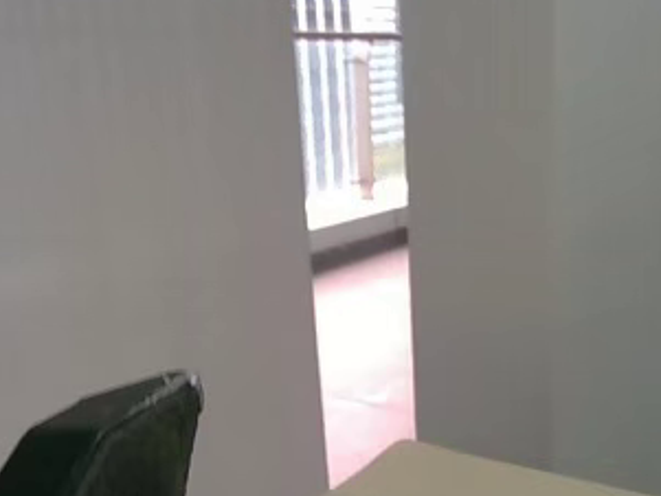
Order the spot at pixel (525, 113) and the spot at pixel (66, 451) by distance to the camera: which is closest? The spot at pixel (66, 451)
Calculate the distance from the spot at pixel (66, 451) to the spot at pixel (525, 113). ~0.831 metres
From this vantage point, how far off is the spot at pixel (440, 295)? ~0.988 metres
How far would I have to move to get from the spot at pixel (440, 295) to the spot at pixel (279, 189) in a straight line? ~0.218 metres
